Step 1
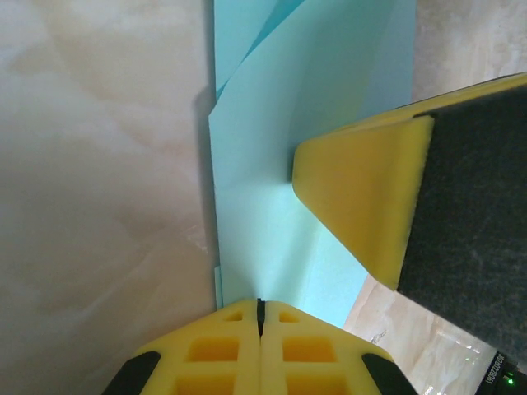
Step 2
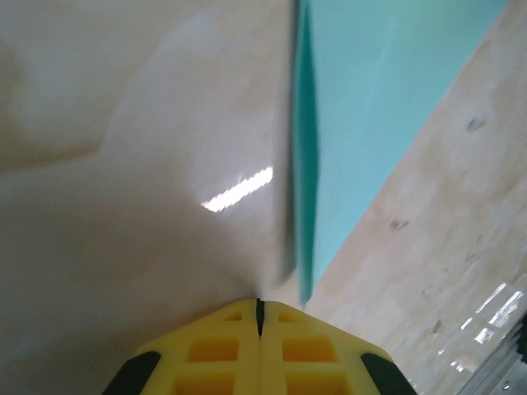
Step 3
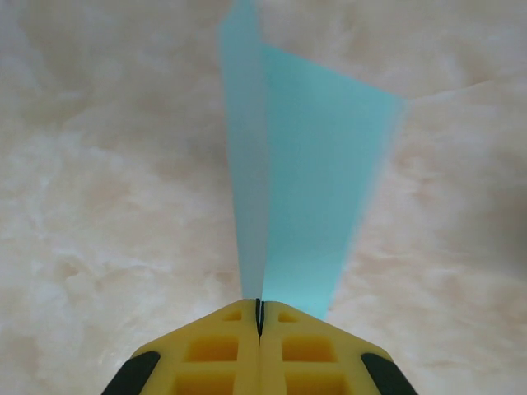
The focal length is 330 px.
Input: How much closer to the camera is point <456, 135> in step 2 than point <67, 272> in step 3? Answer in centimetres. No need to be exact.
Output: 7 centimetres.
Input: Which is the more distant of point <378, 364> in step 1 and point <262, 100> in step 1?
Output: Point <262, 100> in step 1.
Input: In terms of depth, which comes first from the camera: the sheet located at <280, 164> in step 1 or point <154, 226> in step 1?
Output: Point <154, 226> in step 1.
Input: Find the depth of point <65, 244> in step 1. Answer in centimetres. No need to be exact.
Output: 6 centimetres.
